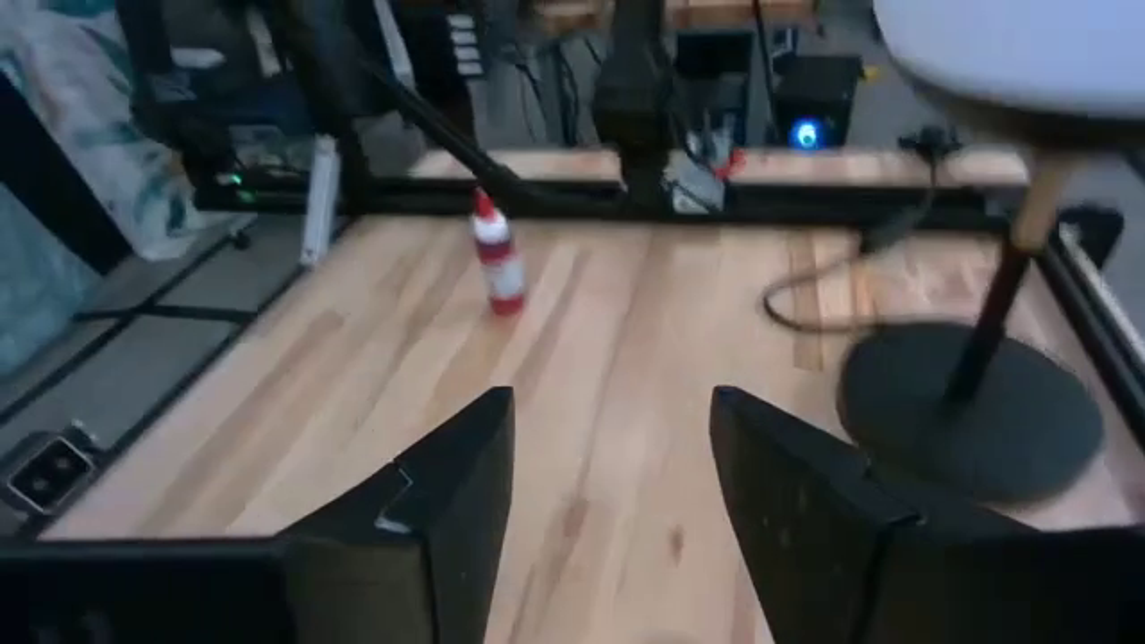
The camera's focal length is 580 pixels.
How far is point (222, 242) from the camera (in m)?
2.570
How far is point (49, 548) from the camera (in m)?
0.036
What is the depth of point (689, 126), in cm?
60.9
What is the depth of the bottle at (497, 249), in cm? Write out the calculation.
Physical span ≈ 11.6 cm
Edges: (483, 192), (513, 312)
Span in the image = √((513 - 483)² + (312 - 192)²) = 124 px
Distance = focal length × physical span / span in the image = 580 × 11.6 / 124 = 54.3 cm
